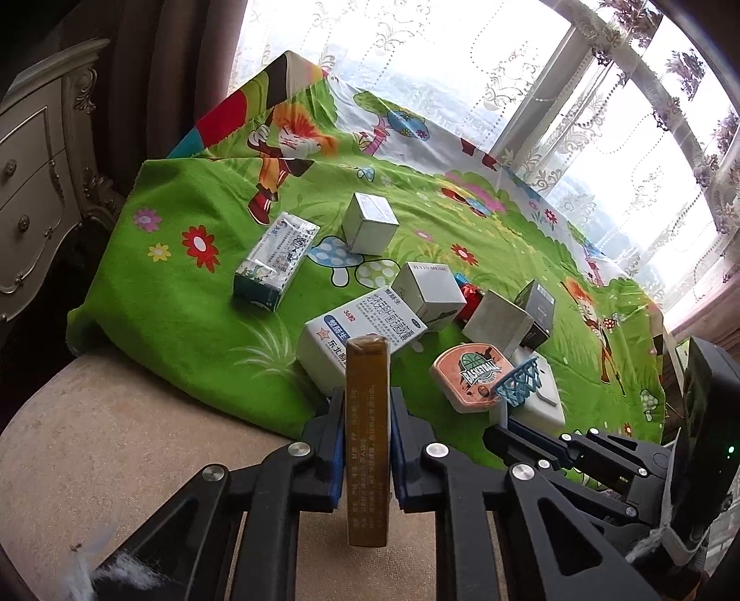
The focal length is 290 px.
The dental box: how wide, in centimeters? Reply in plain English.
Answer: I'd estimate 1.4cm.
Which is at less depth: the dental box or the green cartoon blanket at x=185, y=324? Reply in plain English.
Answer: That would be the dental box.
